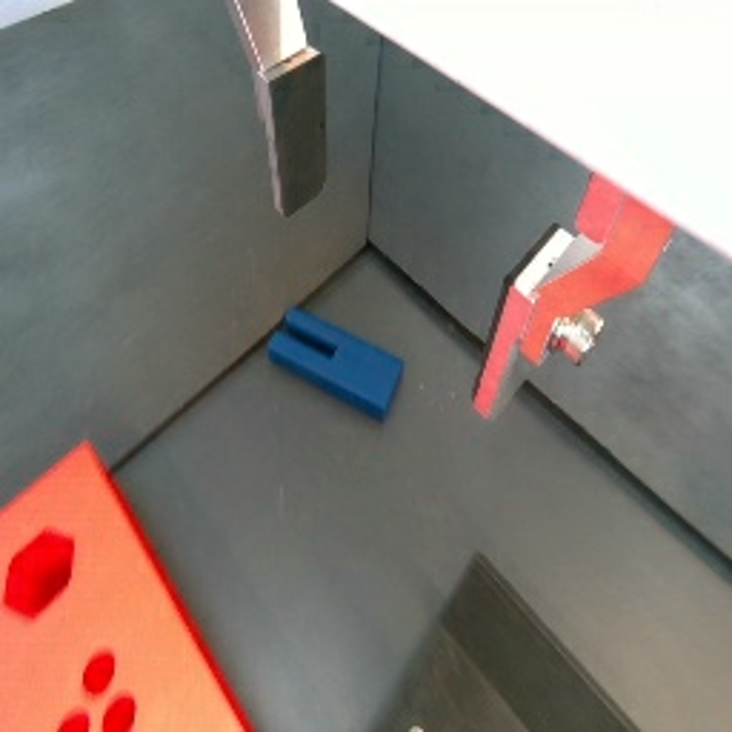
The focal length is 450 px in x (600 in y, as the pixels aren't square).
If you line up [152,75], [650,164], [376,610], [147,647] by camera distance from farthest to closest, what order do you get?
[152,75] → [376,610] → [147,647] → [650,164]

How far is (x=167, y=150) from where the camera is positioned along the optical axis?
1.044ft

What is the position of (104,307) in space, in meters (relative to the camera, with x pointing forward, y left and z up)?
(0.302, 0.172, 0.031)

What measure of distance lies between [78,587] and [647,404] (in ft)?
1.157

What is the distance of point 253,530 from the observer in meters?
0.295

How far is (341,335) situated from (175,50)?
0.643 feet

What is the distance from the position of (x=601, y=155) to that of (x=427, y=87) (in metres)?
0.357

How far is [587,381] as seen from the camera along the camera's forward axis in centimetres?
31.7

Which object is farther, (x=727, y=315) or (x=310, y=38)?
(x=310, y=38)

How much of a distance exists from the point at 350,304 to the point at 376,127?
129mm

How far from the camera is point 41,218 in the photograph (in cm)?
28.2

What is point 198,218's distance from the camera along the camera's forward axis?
0.331 meters

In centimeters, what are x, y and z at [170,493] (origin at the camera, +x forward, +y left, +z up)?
(30.7, 12.9, -6.4)

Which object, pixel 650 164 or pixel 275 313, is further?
pixel 275 313

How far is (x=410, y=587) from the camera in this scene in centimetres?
27.8

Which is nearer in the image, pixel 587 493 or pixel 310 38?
pixel 587 493

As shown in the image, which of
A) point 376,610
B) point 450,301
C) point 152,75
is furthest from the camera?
point 450,301

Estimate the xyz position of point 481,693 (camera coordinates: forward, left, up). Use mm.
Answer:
(245, -68, -134)

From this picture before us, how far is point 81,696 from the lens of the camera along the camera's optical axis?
0.207 m

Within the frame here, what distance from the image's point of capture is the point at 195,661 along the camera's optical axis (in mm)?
213

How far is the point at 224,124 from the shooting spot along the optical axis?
0.338 meters

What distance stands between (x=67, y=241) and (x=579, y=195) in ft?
1.158

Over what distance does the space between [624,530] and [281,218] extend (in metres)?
0.303
